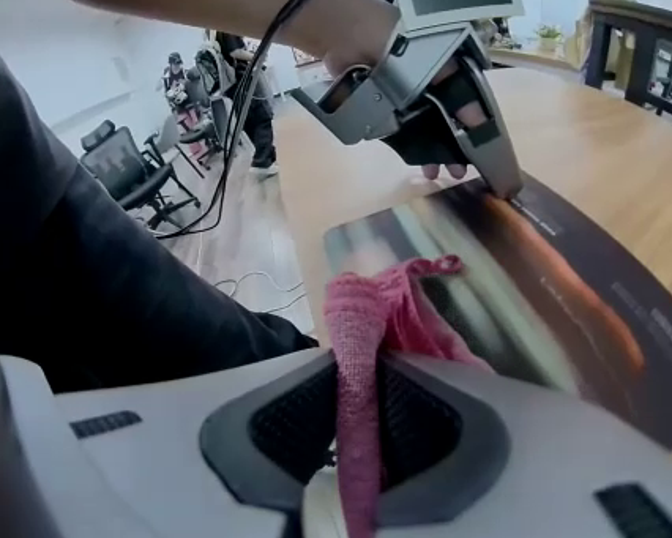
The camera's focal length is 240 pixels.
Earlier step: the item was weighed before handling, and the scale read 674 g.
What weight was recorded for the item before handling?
674 g
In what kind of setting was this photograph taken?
An indoor office or workroom
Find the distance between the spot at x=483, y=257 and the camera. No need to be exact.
13 cm.
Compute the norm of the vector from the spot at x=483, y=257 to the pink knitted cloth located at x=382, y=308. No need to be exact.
8 cm.
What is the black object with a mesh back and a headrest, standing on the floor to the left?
It is an office chair.
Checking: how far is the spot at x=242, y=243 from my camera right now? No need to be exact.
145 cm.
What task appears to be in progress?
Handling a pink cloth with grippers
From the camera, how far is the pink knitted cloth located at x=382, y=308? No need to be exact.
11 cm.
